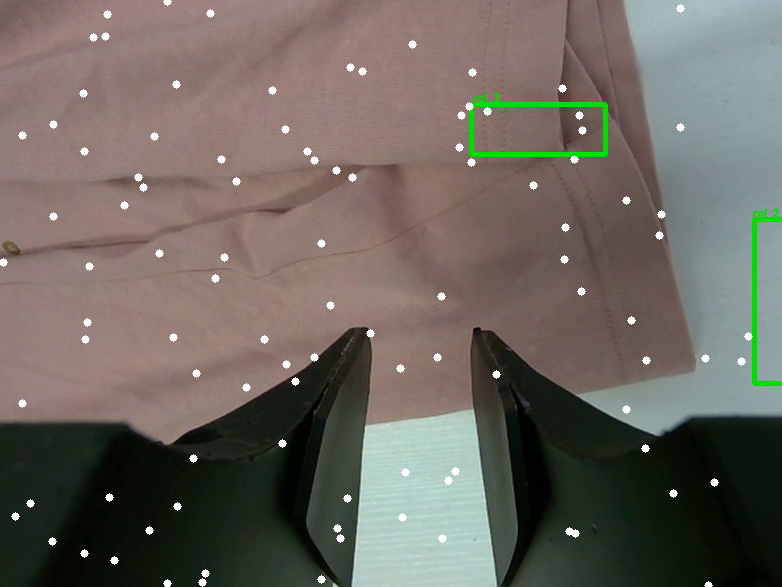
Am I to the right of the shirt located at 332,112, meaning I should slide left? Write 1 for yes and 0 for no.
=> 1
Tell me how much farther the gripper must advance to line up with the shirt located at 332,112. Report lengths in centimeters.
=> 9.1
